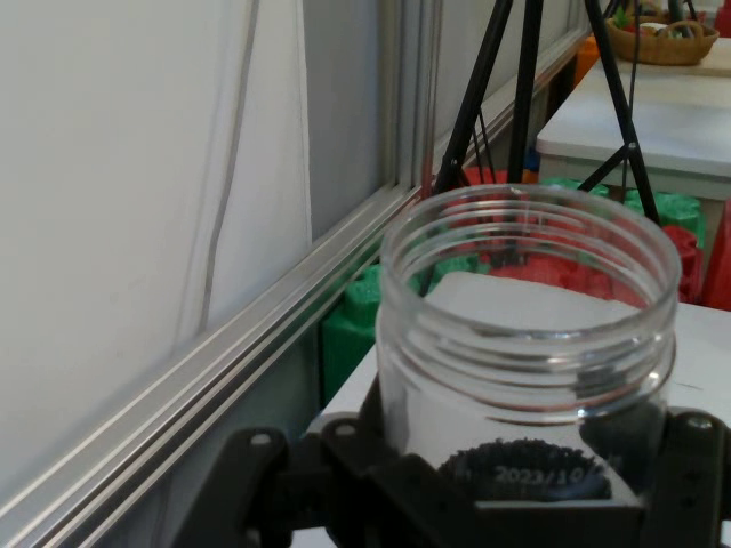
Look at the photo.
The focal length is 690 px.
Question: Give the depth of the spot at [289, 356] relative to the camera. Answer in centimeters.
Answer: 100.9 cm

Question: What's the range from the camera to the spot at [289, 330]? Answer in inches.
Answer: 32.6 in

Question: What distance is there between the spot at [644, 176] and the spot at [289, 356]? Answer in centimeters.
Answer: 54.8 cm

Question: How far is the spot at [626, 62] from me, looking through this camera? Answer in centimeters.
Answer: 197.6 cm

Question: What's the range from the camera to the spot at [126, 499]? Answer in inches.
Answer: 23.8 in

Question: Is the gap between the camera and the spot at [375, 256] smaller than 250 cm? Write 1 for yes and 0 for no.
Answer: 1

